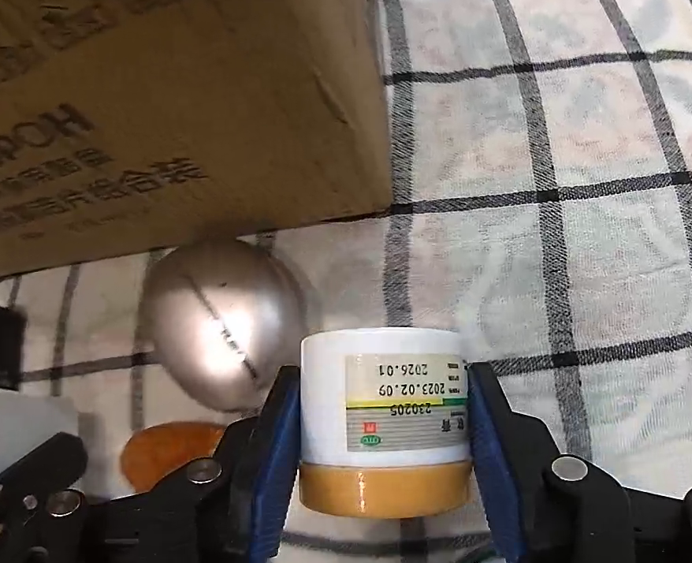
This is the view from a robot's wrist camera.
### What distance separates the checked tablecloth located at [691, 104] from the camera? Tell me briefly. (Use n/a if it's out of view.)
The checked tablecloth located at [691, 104] lies at roughly 5.8 inches from the camera.

